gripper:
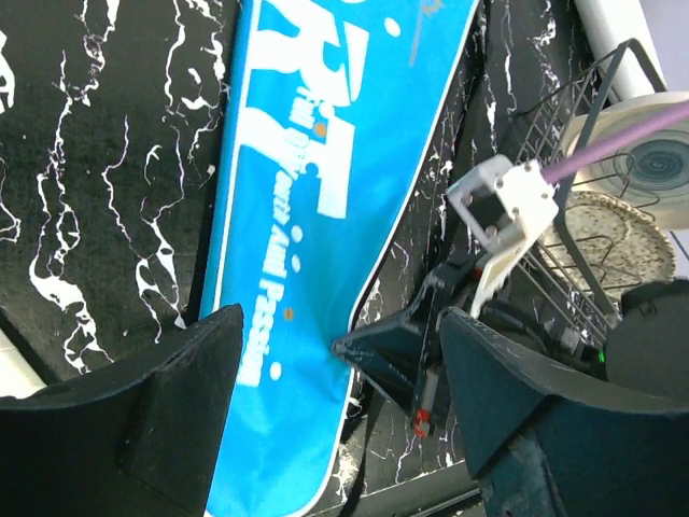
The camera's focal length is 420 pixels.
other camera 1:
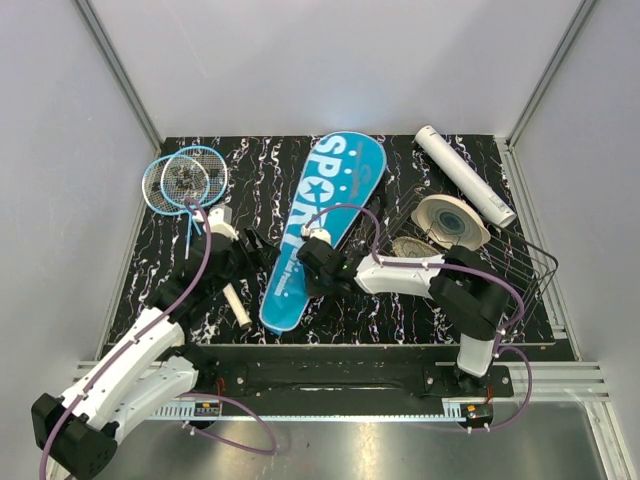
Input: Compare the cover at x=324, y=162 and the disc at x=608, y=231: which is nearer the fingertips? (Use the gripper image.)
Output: The cover
